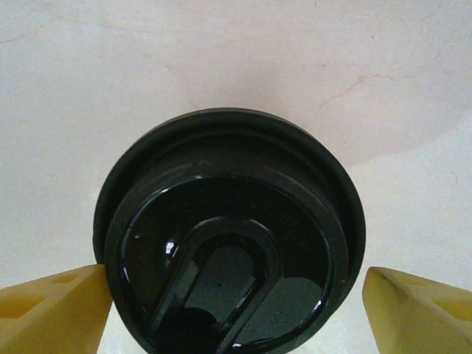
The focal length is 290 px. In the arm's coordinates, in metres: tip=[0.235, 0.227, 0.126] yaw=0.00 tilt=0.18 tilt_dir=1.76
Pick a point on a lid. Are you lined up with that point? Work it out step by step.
Lid: at (225, 237)
Where the gripper would land: (238, 280)
Error right in the picture ≈ -0.004 m
Error up in the picture ≈ 0.021 m
Picture right, in the arm's axes = (cos(yaw), sin(yaw)) = (cos(0.00), sin(0.00)) = (1.000, 0.000)
Picture up, in the arm's axes = (-sin(yaw), cos(yaw)) = (0.000, 1.000)
Move = error right × picture right + error up × picture up = -0.004 × (1.000, 0.000) + 0.021 × (0.000, 1.000) = (-0.004, 0.021) m
New position = tip + move = (0.235, 0.227) + (-0.004, 0.021) = (0.231, 0.248) m
Length of the move = √((-0.004)² + 0.021²) = 0.021 m
Lined up (within 0.02 m)? 0.021 ≥ 0.02, so no
